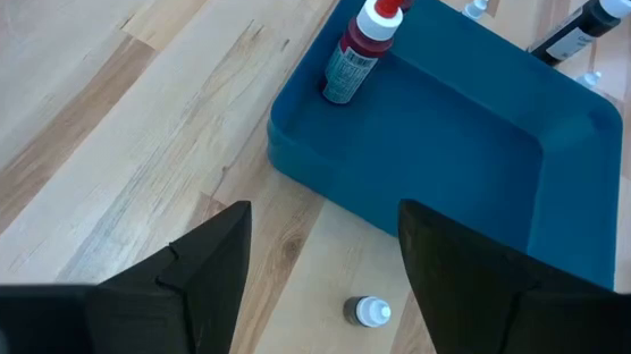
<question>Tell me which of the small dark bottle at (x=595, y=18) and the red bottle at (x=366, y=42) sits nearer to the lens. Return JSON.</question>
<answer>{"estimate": "red bottle"}</answer>
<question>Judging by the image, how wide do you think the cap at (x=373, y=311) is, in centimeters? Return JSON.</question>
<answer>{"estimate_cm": 2.2}</answer>
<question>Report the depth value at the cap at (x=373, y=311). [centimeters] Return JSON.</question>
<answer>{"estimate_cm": 22.6}</answer>
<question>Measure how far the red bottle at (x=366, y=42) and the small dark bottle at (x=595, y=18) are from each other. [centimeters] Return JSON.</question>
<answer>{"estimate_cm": 25.7}</answer>
